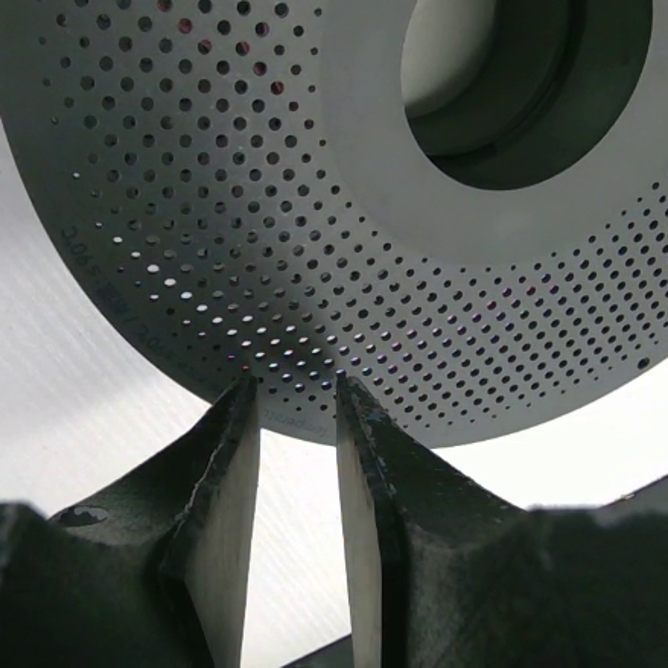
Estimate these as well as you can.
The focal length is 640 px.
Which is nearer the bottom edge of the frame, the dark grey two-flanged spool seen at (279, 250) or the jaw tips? The jaw tips are nearer the bottom of the frame than the dark grey two-flanged spool seen at (279, 250).
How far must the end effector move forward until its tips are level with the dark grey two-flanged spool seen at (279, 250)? The forward distance from the fingertips along the approach axis to the dark grey two-flanged spool seen at (279, 250) is 21 millimetres.
